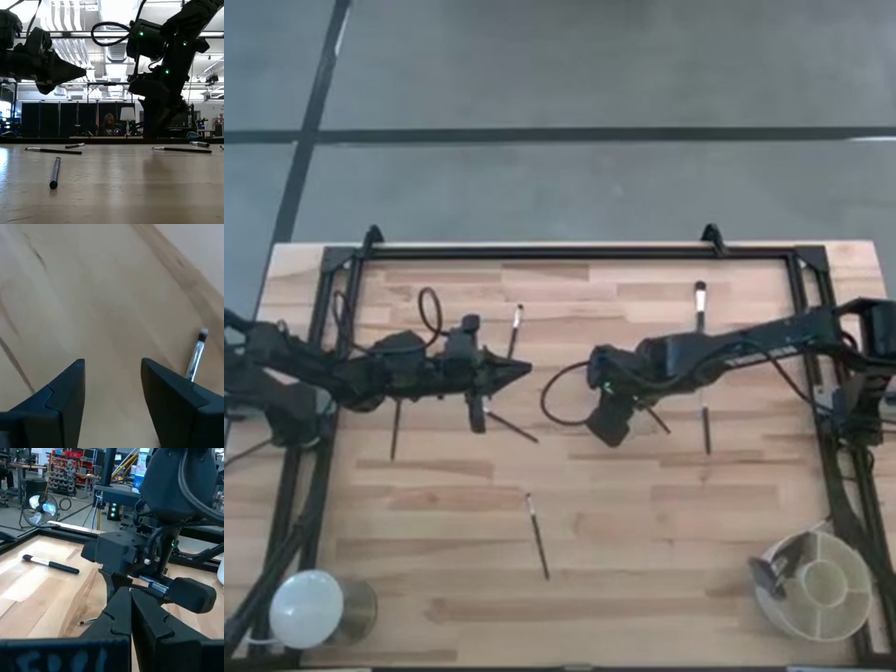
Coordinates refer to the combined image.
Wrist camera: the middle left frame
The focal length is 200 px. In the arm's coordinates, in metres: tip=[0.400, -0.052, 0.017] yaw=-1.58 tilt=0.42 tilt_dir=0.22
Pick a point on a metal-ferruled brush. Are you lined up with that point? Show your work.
Metal-ferruled brush: at (193, 356)
Spot straight below the gripper: (117, 364)
Offset right in the picture ≈ 0.050 m
Offset up in the picture ≈ 0.005 m
Picture right, in the arm's axes = (cos(yaw), sin(yaw)) = (cos(-1.58), sin(-1.58)) = (-0.009, -1.000)
Picture up, in the arm's axes = (-sin(yaw), cos(yaw)) = (1.000, -0.009)
Move = offset right × picture right + offset up × picture up = 0.050 × (-0.009, -1.000) + 0.005 × (1.000, -0.009) = (0.005, -0.050) m
Goal = tip + move = (0.400, -0.052) + (0.005, -0.050) = (0.405, -0.102) m
Distance to move = √(0.005² + (-0.050)²) = 0.050 m
Lined up (within 0.02 m)? 0.050 ≥ 0.02, so no
